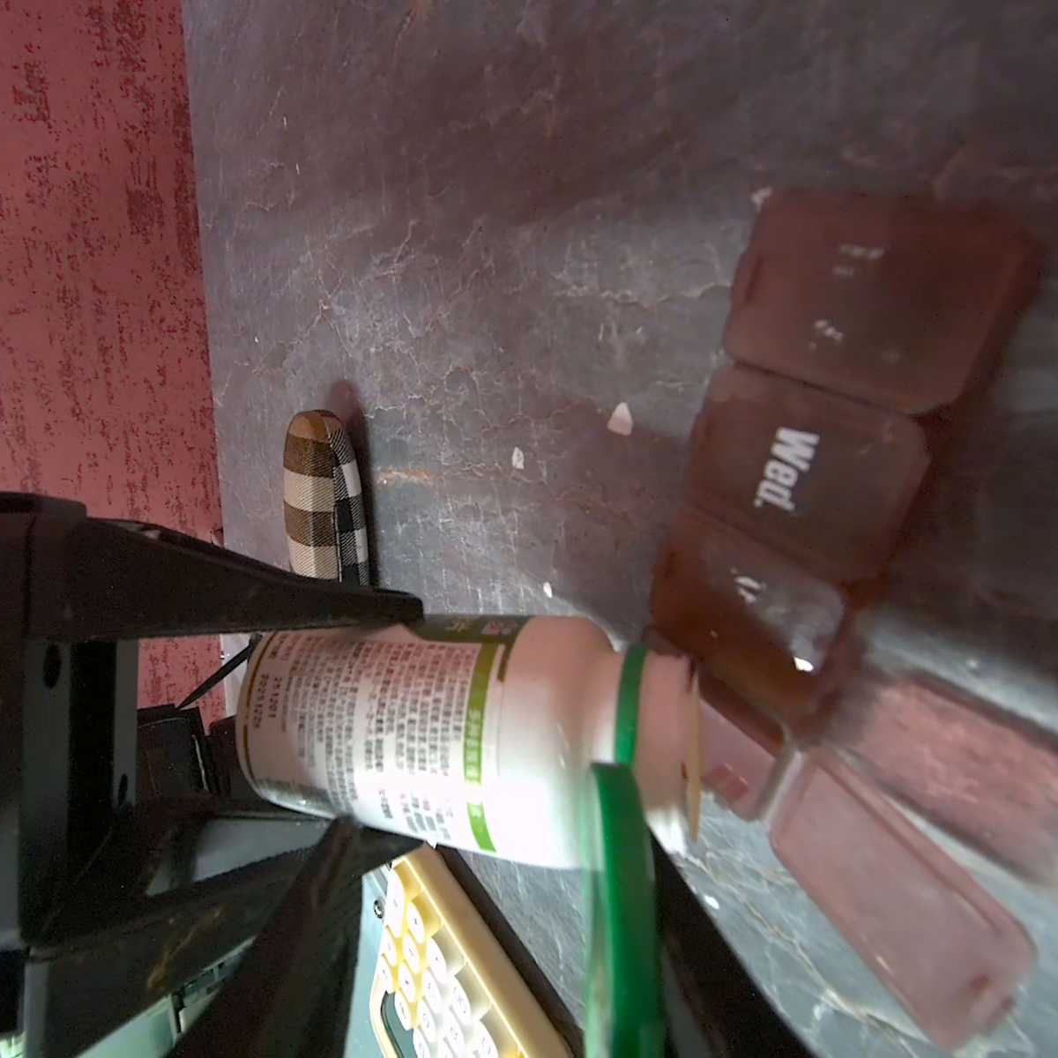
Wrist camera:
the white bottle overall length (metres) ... 0.103
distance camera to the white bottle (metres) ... 0.121
